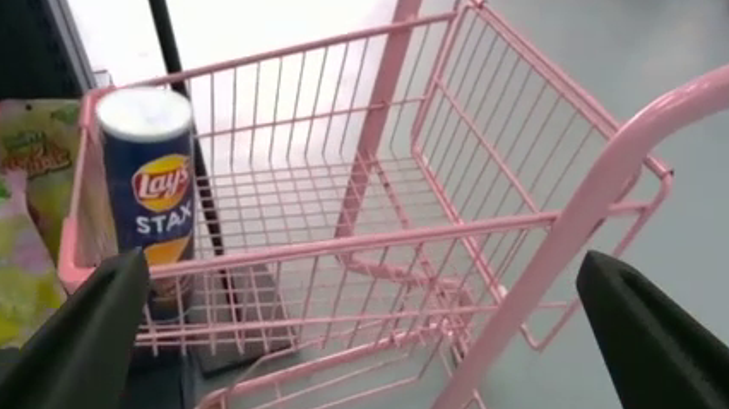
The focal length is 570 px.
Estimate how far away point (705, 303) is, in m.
1.35
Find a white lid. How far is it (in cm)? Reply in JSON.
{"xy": [142, 113], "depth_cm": 40.3}
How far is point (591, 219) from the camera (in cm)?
40.8
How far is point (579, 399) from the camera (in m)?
1.22
